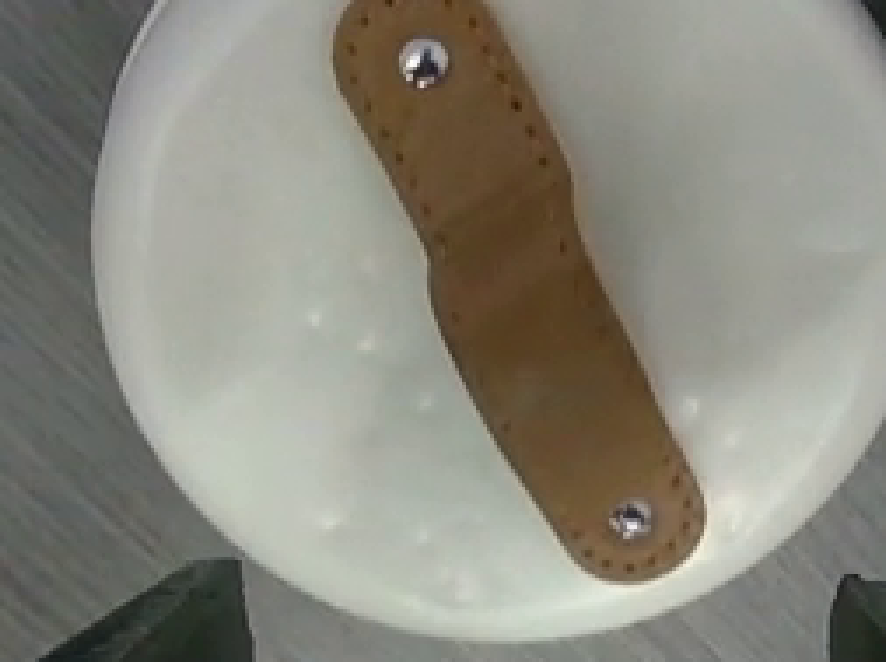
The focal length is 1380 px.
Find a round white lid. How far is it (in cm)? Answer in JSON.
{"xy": [719, 85], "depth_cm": 16.0}
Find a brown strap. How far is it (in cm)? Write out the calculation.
Location: (432, 82)
Opposite edges: (436, 312), (582, 252)
Apparent size = √((582 − 436)² + (312 − 252)²) = 158 px
Real size ≈ 1.7 cm
Depth = focal length × real size / apparent size = 1380 × 1.7 / 158 = 14.8 cm
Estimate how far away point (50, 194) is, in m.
0.183
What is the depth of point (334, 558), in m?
0.182
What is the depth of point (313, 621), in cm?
21.3
